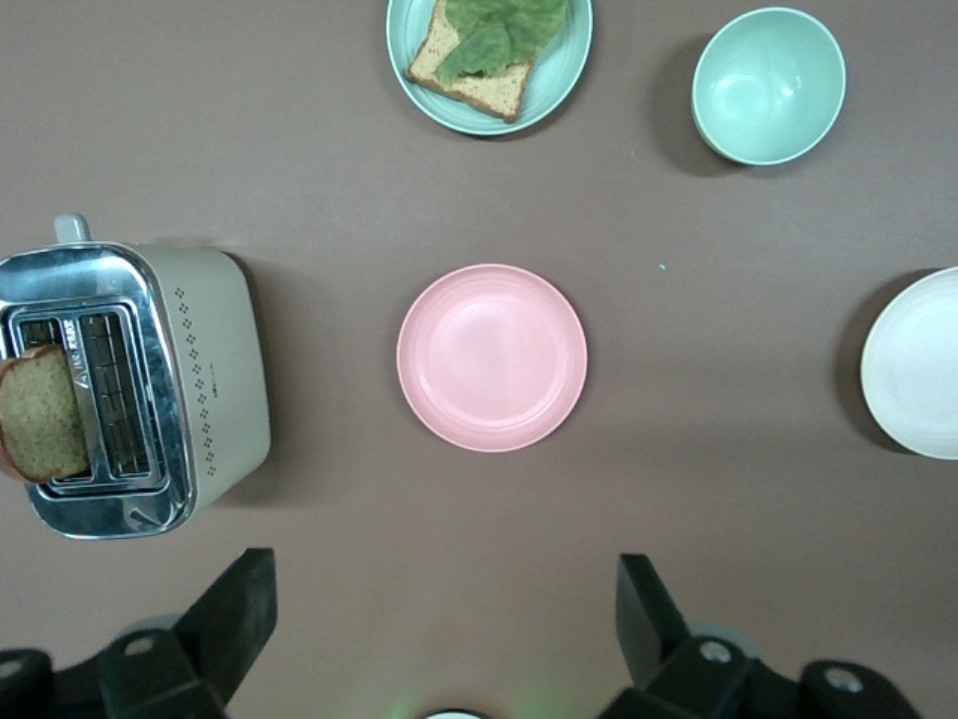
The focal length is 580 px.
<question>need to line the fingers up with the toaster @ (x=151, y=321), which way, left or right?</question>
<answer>From what I can see, left.</answer>
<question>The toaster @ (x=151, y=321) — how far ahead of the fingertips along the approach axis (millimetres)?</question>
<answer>Estimated 308 mm.</answer>
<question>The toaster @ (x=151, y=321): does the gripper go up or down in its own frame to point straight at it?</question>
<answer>Shift up.</answer>
